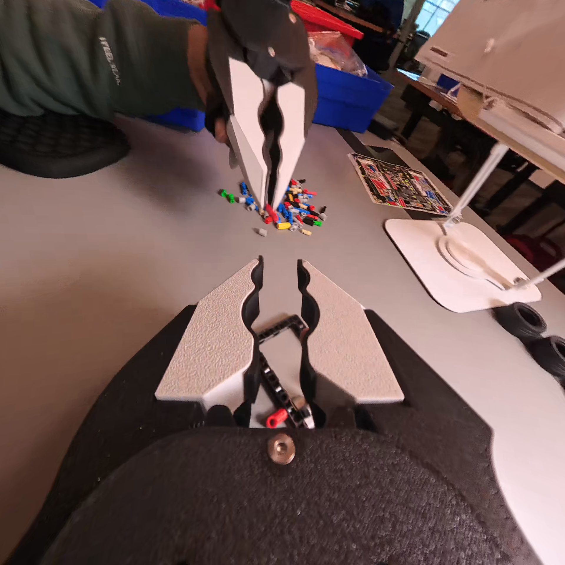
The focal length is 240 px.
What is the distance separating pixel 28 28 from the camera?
0.726 ft

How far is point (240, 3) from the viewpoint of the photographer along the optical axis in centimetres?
16.9

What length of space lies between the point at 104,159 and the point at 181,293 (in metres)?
0.205

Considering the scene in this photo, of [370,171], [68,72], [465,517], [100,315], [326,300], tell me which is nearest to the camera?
[465,517]

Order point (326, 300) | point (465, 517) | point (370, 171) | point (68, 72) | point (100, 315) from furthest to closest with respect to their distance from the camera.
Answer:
point (370, 171)
point (68, 72)
point (100, 315)
point (326, 300)
point (465, 517)

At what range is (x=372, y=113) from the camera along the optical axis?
559 millimetres

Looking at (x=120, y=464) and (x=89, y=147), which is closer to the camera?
(x=120, y=464)

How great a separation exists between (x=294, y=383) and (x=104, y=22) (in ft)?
1.204

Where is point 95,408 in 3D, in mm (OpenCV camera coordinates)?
(-50, 33, 63)

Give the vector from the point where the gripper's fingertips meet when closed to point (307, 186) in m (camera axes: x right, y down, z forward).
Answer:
(0.040, -0.138, 0.223)

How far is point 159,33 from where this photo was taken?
21.9cm

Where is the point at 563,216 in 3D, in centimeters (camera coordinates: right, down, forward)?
(218.8, -51.8, 184.9)

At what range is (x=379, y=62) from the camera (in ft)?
9.578

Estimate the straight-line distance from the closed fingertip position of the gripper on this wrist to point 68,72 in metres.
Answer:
0.309

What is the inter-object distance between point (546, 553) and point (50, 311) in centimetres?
39.4

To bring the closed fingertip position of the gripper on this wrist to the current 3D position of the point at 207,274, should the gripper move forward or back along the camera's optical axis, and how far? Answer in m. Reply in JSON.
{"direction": "forward", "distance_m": 0.077}

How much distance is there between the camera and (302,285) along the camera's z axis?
0.413ft

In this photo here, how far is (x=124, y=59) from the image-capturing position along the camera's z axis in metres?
0.232

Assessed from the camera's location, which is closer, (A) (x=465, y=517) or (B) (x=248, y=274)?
(A) (x=465, y=517)

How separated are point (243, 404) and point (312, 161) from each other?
0.413 m

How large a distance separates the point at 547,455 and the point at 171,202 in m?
0.445

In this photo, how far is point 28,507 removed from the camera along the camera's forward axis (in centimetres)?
11.9

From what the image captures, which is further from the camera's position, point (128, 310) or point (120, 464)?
point (128, 310)

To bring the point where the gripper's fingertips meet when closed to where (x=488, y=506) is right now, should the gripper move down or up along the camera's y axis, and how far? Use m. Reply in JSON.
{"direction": "down", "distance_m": 0.057}

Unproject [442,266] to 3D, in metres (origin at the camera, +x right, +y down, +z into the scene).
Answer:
(0.228, -0.022, 0.337)

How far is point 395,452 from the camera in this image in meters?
0.049

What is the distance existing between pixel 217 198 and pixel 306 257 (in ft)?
0.449
